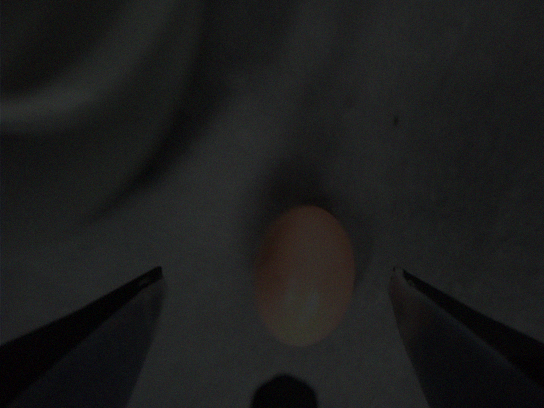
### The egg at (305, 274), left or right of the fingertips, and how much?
Right: 11 mm.

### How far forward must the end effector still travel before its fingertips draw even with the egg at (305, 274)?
19 mm.

